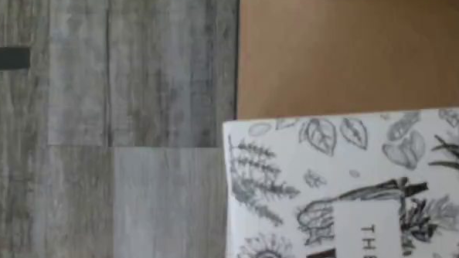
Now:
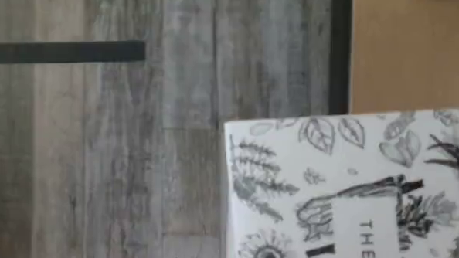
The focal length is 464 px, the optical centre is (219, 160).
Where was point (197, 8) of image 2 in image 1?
[88, 9]
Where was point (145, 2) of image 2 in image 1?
[31, 4]
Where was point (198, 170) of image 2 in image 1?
[87, 192]
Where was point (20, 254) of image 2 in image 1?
out of view
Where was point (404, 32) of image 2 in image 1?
[296, 32]
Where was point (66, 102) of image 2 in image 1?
out of view
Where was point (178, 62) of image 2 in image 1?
[67, 70]
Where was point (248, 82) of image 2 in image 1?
[145, 92]
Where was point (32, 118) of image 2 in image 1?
out of view
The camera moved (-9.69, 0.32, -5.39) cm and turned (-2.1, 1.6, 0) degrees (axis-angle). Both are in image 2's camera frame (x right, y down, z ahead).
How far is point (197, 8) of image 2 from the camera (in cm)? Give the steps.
Same point in image 1: (88, 9)
Lens distortion: small
Without the rotation = (88, 9) rotated by (2.1, -1.6, 0) degrees = (72, -11)
Shift in x = 72 - 197 = -125 px
Pixels from centre = 72 - 219 = -147 px
Depth = (focal length · move right - pixels from centre · move ahead) / shift = (464 · (-9.69) - (-147) · (-5.39)) / (-125) = (-4496.16 - 792.33) / (-125) = -5288.49 / (-125) = 42.3 cm
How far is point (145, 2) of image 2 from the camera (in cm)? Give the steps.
Same point in image 1: (31, 4)
Lens distortion: small
Without the rotation = (31, 4) rotated by (2.1, -1.6, 0) degrees = (13, -17)
Shift in x = 13 - 145 = -132 px
Pixels from centre = 13 - 219 = -206 px
Depth = (focal length · move right - pixels from centre · move ahead) / shift = (464 · (-9.69) - (-206) · (-5.39)) / (-132) = (-4496.16 - 1110.34) / (-132) = -5606.5 / (-132) = 42.5 cm
